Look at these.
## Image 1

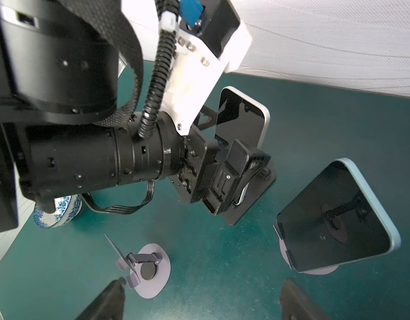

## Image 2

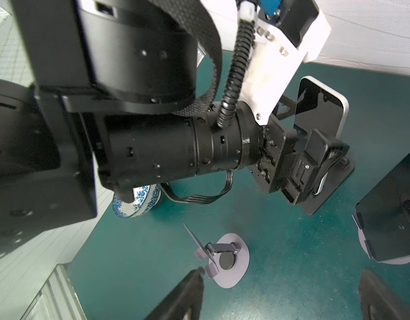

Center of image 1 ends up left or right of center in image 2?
Right
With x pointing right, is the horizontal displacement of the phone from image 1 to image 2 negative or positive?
Positive
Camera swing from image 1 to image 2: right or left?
Left
